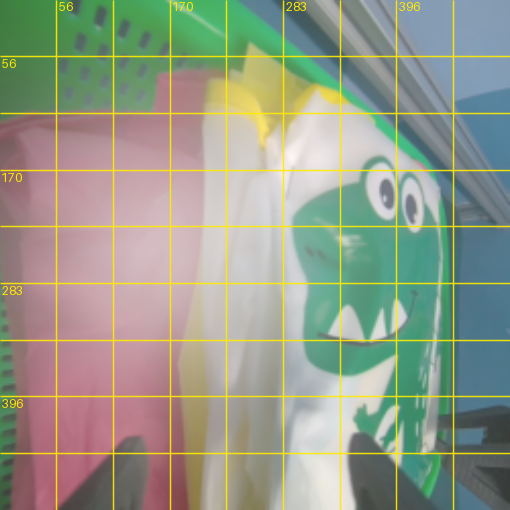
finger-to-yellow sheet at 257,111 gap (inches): 4
